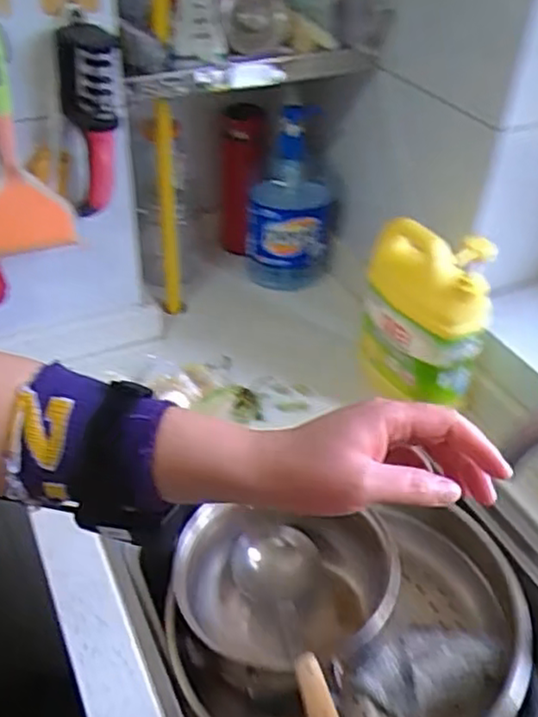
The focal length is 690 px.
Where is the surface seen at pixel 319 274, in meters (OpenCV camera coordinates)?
(0.078, -0.130, 1.071)

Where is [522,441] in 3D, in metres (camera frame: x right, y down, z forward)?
(0.176, 0.057, 0.487)

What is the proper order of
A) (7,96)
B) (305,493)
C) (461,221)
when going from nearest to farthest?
(305,493)
(7,96)
(461,221)

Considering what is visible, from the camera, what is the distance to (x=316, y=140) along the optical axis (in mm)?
1014

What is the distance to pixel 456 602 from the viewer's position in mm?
748

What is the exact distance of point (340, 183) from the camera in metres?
1.037

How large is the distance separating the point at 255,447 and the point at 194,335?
2.050 ft

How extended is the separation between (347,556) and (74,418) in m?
0.462

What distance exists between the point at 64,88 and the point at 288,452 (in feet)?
1.750

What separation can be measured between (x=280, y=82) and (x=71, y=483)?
66.9 centimetres

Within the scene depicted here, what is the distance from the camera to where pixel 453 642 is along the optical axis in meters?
0.660

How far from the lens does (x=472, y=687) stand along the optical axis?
2.108 ft

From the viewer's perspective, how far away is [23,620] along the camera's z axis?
1.022 m

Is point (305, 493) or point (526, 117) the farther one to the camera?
point (526, 117)

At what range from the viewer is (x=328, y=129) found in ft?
3.212

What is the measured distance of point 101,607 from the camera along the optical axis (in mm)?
656

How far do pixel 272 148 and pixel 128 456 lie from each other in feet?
2.464

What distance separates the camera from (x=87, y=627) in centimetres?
63.9

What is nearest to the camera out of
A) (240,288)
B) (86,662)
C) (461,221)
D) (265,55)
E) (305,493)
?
(305,493)

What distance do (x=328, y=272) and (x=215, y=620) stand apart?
21.49 inches

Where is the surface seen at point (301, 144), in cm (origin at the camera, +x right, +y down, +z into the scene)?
(4.8, -31.9, 102.3)

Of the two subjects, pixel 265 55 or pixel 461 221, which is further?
pixel 461 221

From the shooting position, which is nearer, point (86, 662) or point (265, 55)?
point (86, 662)
